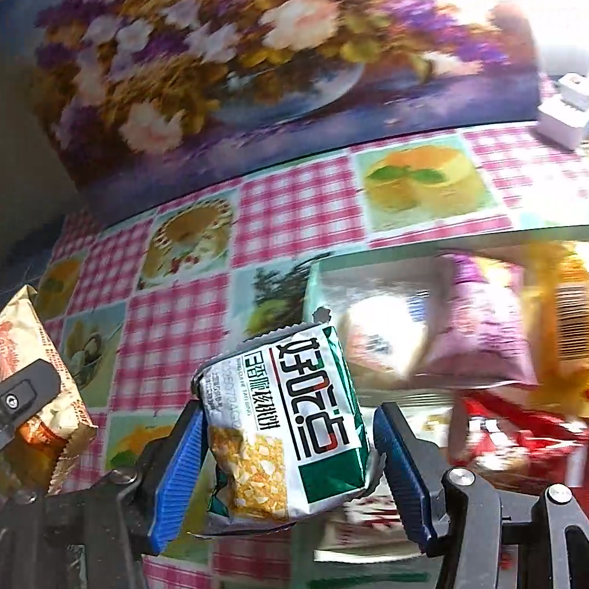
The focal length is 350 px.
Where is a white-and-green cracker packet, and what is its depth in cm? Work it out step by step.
Position in the image: (286, 429)
Edge pixels: (211, 450), (358, 404)
Apparent size = √((358 - 211)² + (450 - 404)²) = 154 px
Physical size ≈ 4.9 cm
Distance from the camera = focal length · physical size / apparent size = 350 · 4.9 / 154 = 11.1 cm
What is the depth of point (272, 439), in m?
0.104
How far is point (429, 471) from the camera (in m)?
0.078
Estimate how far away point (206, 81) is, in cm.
30.8
